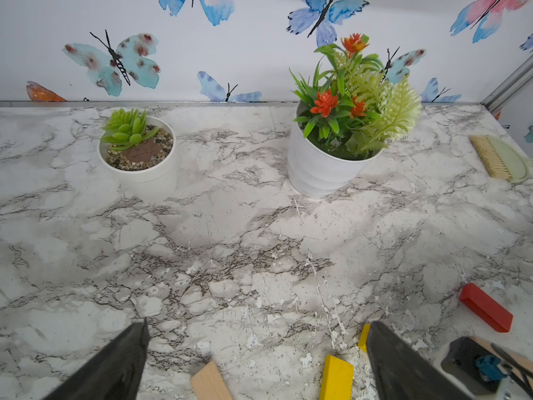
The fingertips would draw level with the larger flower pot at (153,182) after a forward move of 22 centimetres.
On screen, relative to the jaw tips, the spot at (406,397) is lower.
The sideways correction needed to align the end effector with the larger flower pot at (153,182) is 13 centimetres to the left.
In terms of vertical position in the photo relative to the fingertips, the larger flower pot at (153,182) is further up.
